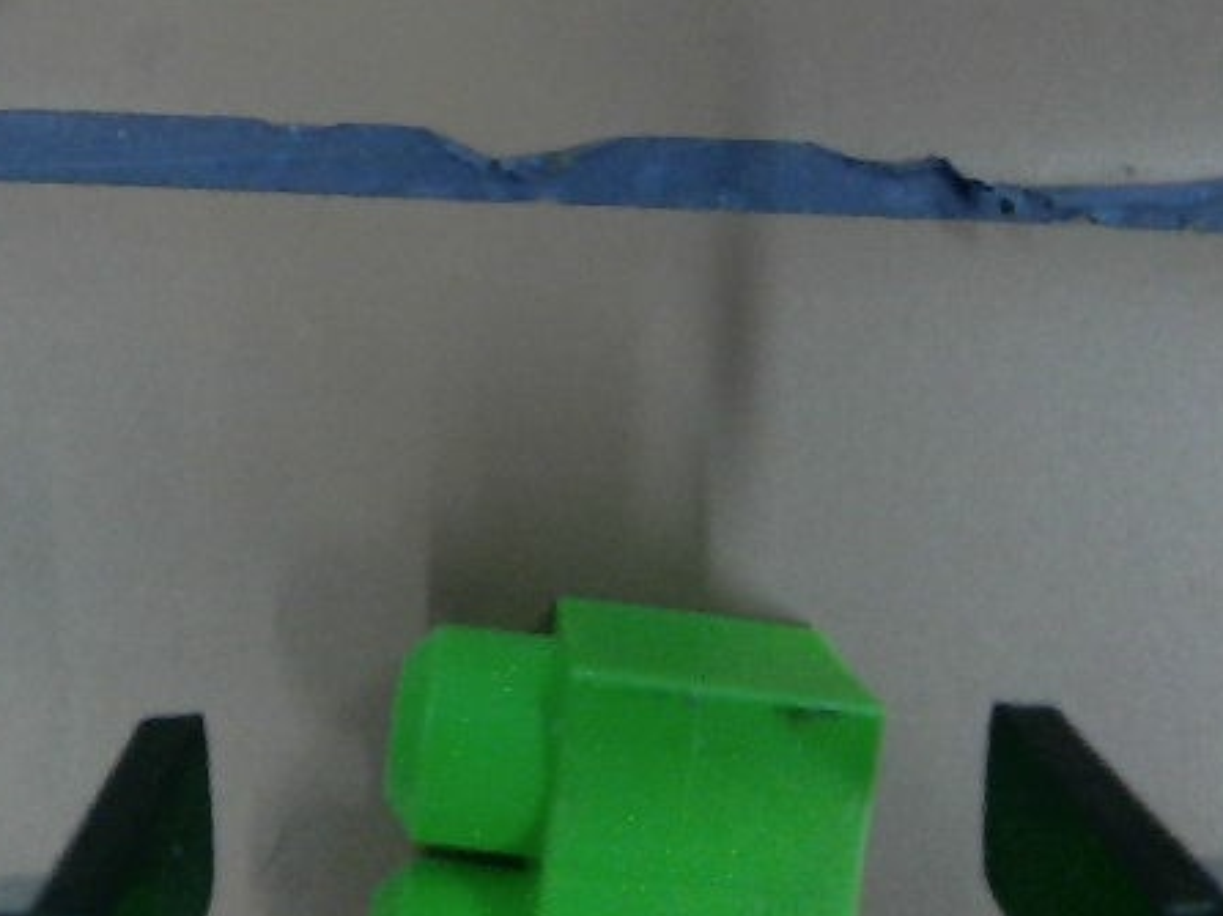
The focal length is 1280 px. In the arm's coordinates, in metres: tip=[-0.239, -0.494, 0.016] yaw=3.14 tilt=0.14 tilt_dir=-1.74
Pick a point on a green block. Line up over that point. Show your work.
Green block: at (686, 747)
Where the gripper would land: (590, 738)
Gap right in the picture ≈ 0.010 m
Gap up in the picture ≈ 0.002 m
Picture right, in the arm's axes = (cos(yaw), sin(yaw)) = (cos(3.14), sin(3.14)) = (-1.000, 0.002)
Picture up, in the arm's axes = (-sin(yaw), cos(yaw)) = (-0.002, -1.000)
Move = gap right · picture right + gap up · picture up = 0.010 · (-1.000, 0.002) + 0.002 · (-0.002, -1.000) = (-0.010, -0.002) m
Target = tip + move = (-0.239, -0.494) + (-0.010, -0.002) = (-0.249, -0.496) m
Distance to move = √((-0.010)² + (-0.002)²) = 0.010 m
Lined up before the move (within 0.02 m)? 0.010 < 0.02, so yes
